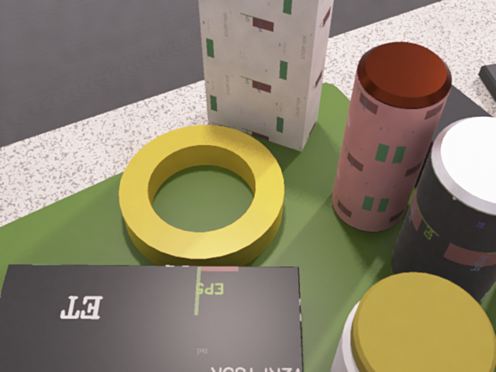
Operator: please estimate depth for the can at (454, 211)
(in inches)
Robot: About 12.4 inches
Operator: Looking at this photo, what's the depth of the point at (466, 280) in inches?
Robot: About 14.0 inches
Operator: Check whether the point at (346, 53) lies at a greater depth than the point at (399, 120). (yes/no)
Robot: Yes
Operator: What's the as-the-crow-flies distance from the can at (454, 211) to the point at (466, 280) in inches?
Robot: About 2.5 inches
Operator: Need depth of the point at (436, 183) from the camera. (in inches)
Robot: About 12.6 inches
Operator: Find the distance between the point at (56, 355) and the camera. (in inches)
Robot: About 13.5 inches
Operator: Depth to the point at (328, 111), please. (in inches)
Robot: About 19.8 inches
